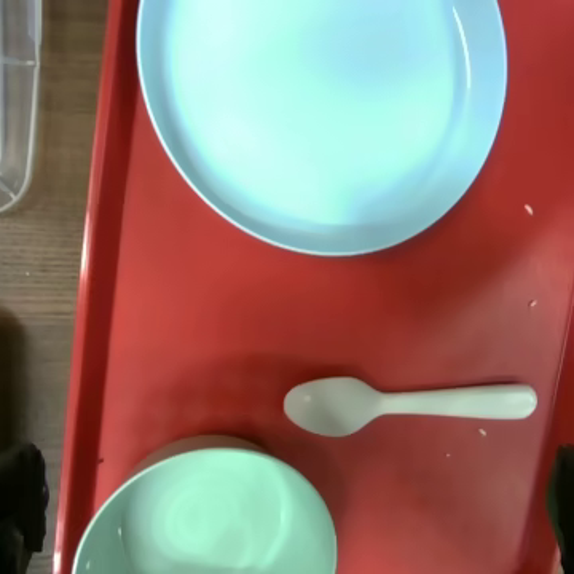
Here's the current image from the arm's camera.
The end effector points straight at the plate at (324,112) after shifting 1 centimetre to the right and 4 centimetres up.
